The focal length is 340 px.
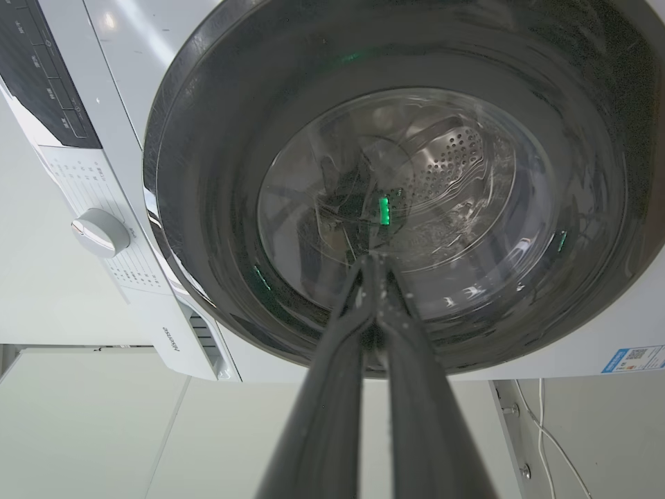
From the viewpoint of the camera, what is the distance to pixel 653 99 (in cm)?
21.7

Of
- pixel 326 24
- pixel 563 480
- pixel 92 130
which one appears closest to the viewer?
pixel 326 24

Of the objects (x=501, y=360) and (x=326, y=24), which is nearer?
(x=326, y=24)

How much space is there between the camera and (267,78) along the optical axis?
0.811ft

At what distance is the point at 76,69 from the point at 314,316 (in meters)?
0.334

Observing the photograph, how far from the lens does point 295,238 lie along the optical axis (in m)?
0.385

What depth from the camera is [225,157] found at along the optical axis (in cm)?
28.8

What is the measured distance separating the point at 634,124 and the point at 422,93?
16.4 cm

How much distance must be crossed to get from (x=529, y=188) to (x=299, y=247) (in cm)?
24.9

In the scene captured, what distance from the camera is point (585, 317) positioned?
0.360m

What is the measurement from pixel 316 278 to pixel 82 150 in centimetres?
27.2

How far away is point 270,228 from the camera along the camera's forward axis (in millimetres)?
357

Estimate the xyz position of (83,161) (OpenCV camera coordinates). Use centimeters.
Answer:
(-24.9, -8.9, 36.2)

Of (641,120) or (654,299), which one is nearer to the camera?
(641,120)

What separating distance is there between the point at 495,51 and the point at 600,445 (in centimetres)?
91.2

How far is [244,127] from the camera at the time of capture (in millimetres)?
274

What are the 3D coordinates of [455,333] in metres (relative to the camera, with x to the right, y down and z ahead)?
(0.160, 0.110, 0.432)

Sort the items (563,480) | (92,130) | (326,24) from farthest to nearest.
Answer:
(563,480)
(92,130)
(326,24)

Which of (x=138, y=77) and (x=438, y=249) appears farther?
(x=438, y=249)

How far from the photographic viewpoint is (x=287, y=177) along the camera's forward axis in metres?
0.324

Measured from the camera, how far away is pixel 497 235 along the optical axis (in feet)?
1.238

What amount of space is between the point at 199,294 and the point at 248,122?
20.2cm

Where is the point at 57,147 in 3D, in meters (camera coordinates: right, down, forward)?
(-0.272, -0.101, 0.358)
